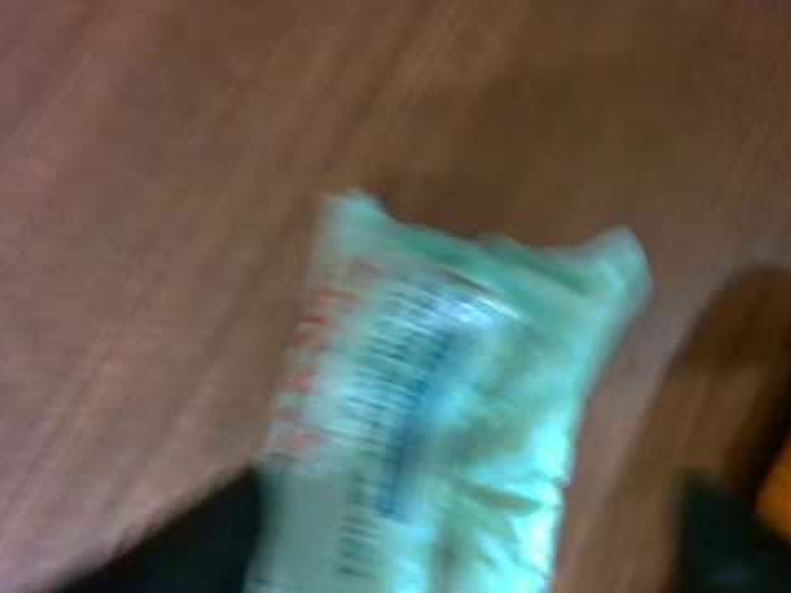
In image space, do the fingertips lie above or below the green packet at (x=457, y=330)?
Below.
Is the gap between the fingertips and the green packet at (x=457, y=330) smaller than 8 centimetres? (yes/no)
Yes.
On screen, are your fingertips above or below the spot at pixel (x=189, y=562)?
Above.
